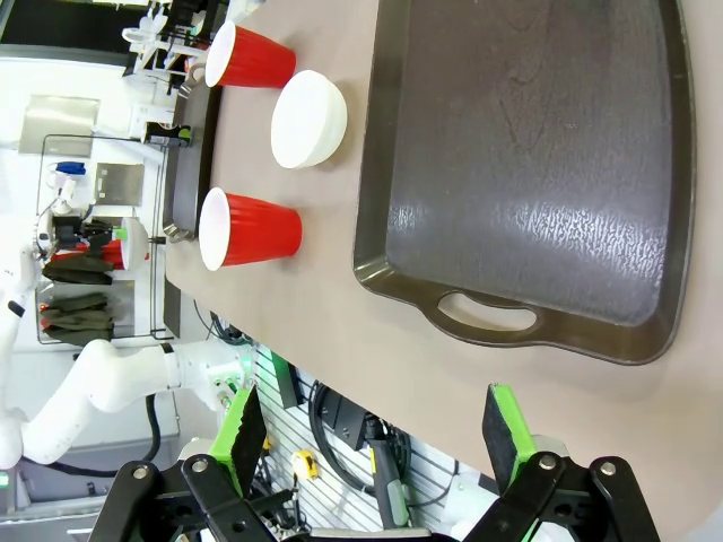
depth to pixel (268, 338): 58.3cm.
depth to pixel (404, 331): 37.9cm.
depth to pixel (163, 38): 210.8cm.
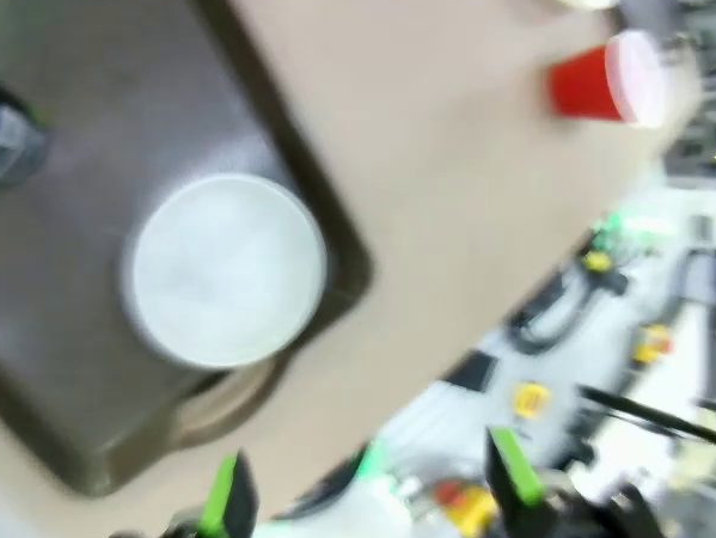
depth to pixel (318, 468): 35.2cm.
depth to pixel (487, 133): 38.3cm.
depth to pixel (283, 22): 28.1cm.
